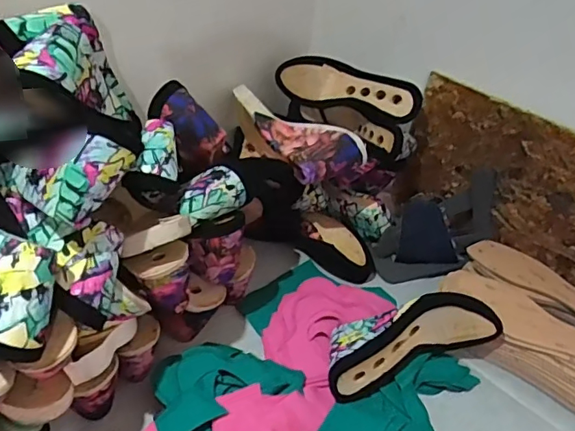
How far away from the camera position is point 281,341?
68.3cm

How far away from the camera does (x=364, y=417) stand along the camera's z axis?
0.610 m

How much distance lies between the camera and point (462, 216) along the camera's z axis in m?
0.847

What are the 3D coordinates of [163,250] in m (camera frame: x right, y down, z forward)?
(-0.136, 0.038, 0.567)

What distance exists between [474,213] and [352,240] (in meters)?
0.200

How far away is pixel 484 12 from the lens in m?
0.796

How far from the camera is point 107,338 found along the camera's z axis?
0.527 metres

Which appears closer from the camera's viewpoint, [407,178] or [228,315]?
[228,315]

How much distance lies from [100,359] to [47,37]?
305mm

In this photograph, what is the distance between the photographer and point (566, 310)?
0.710m

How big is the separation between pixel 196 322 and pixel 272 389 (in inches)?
4.86

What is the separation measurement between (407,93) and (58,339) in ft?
1.917

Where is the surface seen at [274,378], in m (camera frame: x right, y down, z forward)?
(-0.015, 0.200, 0.634)

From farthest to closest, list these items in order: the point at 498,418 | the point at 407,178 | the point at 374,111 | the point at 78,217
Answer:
the point at 407,178
the point at 374,111
the point at 498,418
the point at 78,217

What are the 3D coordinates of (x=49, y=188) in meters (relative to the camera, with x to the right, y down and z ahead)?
(-0.208, -0.024, 0.453)

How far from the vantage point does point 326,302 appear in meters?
0.733

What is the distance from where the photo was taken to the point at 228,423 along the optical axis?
0.570 metres

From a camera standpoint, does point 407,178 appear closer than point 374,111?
No

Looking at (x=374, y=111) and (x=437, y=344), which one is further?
(x=374, y=111)

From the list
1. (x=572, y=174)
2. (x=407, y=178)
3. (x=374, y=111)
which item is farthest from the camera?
(x=407, y=178)

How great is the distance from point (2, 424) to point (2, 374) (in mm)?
89

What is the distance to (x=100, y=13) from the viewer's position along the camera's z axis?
2.064 ft

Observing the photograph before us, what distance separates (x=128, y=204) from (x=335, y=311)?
31.3 cm
